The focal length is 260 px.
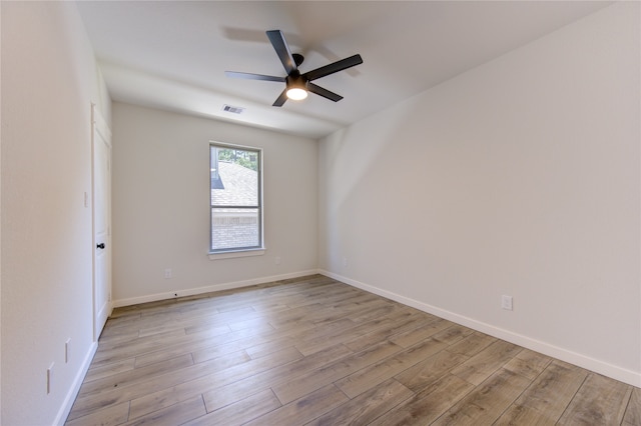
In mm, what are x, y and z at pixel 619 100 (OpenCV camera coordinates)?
(2089, -787, 1815)

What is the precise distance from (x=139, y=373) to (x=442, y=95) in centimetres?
380

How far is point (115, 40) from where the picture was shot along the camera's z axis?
84.0 inches

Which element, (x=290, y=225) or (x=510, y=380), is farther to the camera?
(x=290, y=225)

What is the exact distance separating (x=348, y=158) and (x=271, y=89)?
5.69 feet

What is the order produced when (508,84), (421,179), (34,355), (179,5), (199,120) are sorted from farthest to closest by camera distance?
1. (199,120)
2. (421,179)
3. (508,84)
4. (179,5)
5. (34,355)

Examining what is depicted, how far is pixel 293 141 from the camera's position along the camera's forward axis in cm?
468

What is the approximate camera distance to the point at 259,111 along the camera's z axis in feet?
11.8

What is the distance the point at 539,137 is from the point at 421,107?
1294 millimetres

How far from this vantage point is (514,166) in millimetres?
2334

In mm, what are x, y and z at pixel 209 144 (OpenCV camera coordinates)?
(-1649, -1022, 3871)

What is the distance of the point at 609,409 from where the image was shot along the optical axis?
156 cm

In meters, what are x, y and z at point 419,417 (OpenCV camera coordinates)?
(0.57, 1.18, 1.50)

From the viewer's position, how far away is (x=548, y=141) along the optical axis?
2.13 metres

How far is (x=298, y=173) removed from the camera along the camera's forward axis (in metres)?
4.74

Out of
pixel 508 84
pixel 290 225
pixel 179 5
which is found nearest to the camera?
pixel 179 5

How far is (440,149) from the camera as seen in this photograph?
292 centimetres

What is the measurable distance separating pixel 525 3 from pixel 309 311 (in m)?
3.30

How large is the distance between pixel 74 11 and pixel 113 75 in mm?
947

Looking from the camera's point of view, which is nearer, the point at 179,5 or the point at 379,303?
the point at 179,5

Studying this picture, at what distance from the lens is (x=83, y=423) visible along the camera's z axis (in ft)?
4.76

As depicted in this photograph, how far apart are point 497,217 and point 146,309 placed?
3.98 metres

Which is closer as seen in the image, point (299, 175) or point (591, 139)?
point (591, 139)
